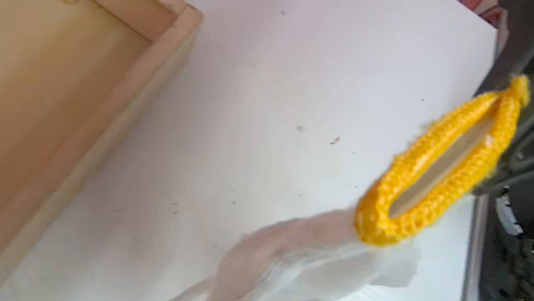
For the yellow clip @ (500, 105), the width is 2 centimeters.
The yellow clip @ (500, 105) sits 14 centimeters from the camera.
